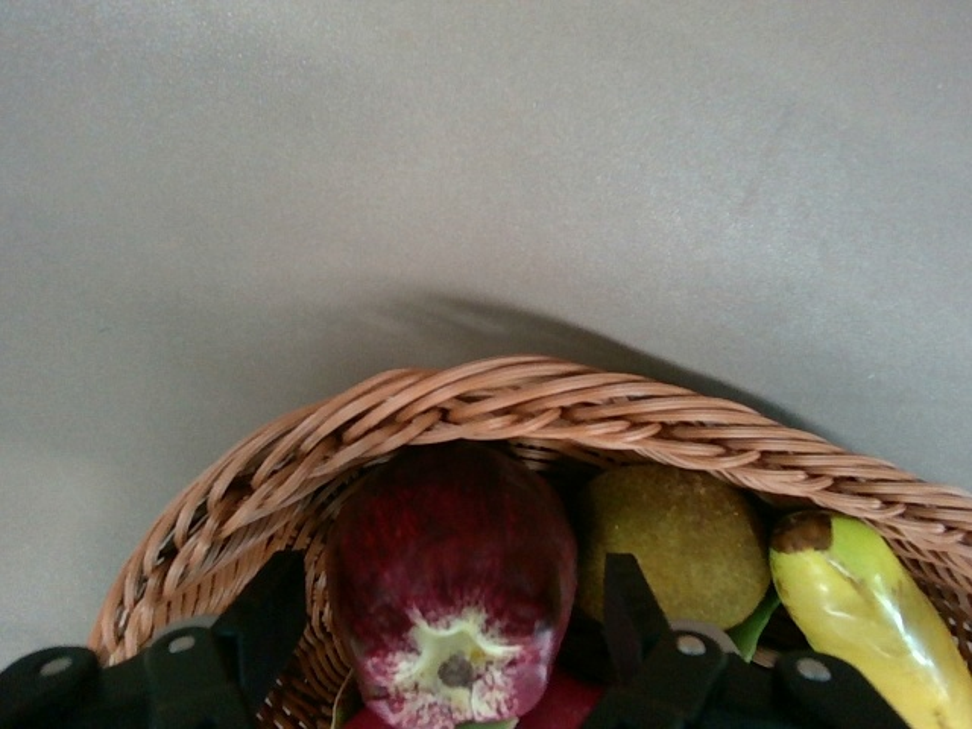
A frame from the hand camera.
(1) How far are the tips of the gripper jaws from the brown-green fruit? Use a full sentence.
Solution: The brown-green fruit is located 68 mm from the end effector's fingertips.
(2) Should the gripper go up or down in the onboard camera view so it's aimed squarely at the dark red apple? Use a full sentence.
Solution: In the camera picture, the vertical way to aim at the dark red apple is up.
